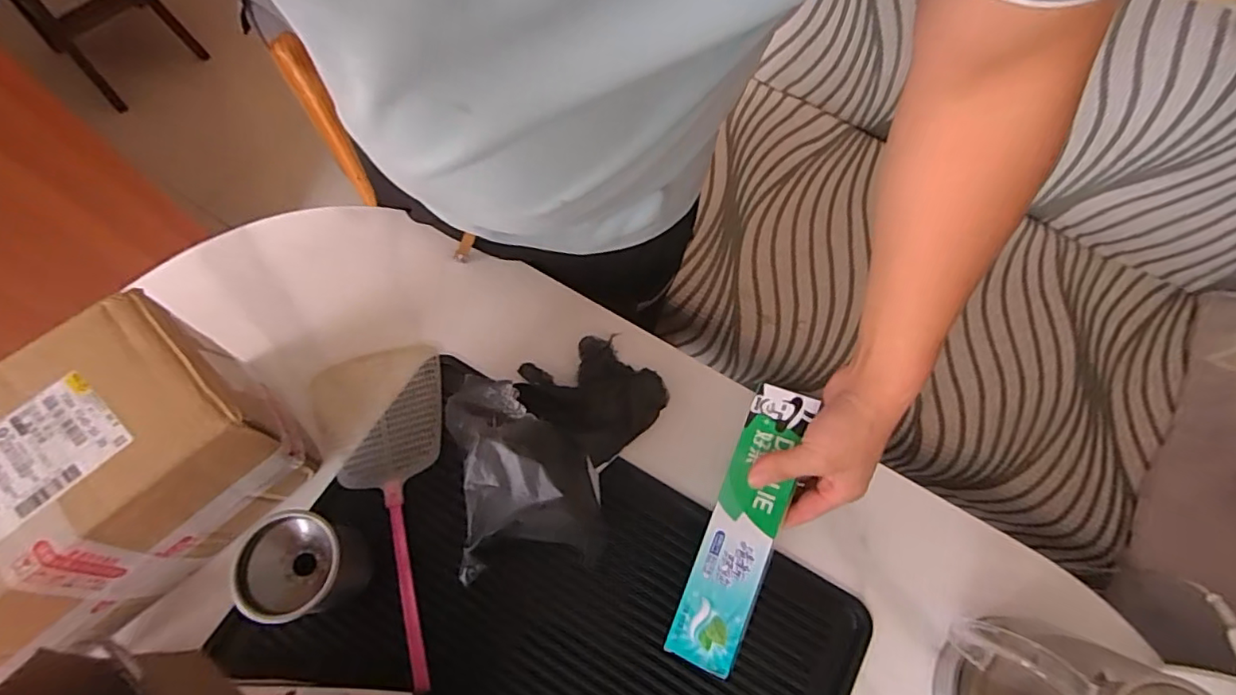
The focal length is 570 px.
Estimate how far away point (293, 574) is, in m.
0.42
